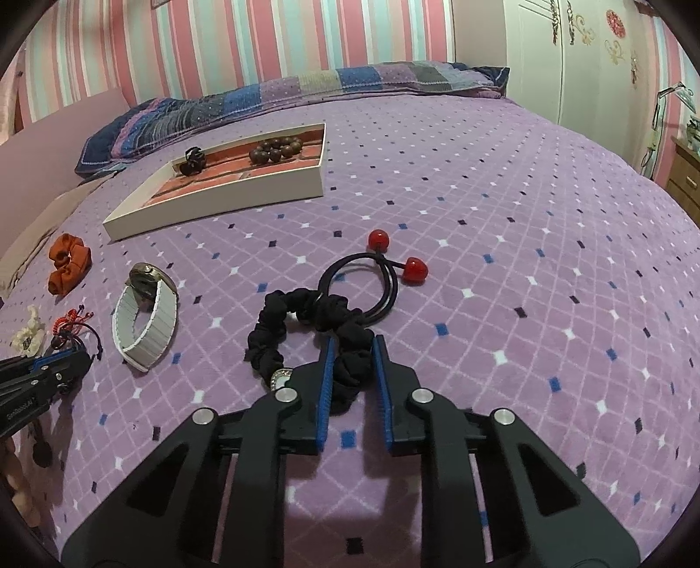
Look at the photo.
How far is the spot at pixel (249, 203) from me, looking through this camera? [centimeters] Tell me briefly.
27.4 cm or so.
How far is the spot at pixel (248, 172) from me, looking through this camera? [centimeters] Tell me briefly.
36.7 cm or so.
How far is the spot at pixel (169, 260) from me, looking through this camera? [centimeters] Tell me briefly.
22.1 cm or so.
